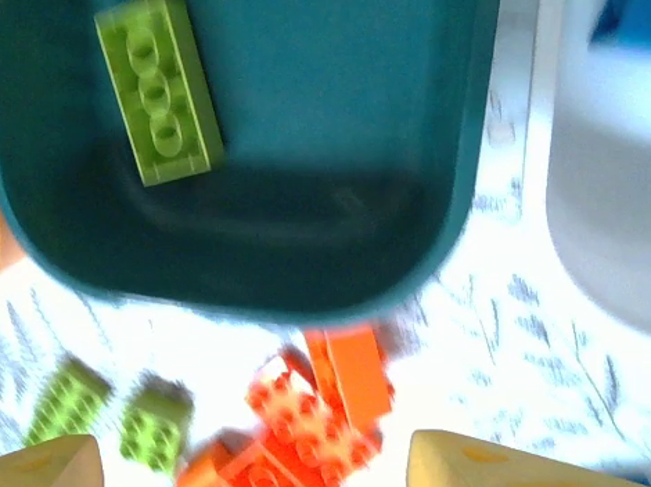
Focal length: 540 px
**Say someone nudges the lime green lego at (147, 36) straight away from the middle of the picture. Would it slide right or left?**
left

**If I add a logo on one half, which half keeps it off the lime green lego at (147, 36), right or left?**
right

